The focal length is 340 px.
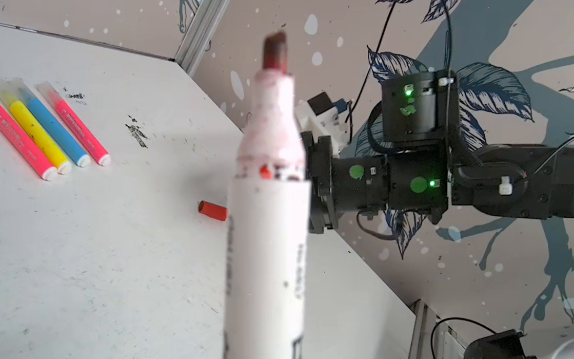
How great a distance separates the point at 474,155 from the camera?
0.34 meters

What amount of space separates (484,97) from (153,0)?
2.055 ft

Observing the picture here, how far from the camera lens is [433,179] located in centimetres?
35.7

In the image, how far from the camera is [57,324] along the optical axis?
238 mm

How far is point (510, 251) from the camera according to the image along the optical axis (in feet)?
2.06

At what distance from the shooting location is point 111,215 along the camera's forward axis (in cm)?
34.9

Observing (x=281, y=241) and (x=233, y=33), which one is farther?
(x=233, y=33)

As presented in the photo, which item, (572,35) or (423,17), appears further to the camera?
(423,17)

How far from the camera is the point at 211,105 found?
739 millimetres

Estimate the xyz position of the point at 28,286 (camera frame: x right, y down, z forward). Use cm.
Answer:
(-20.0, 7.7, 24.3)

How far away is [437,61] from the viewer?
24.94 inches

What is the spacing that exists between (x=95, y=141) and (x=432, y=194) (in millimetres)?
375

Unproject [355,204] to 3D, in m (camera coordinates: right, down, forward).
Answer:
(0.070, 0.026, 0.376)

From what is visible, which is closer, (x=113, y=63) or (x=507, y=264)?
(x=113, y=63)

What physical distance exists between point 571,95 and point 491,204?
0.36 metres

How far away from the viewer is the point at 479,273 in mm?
653

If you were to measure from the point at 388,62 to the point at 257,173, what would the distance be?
0.66 metres
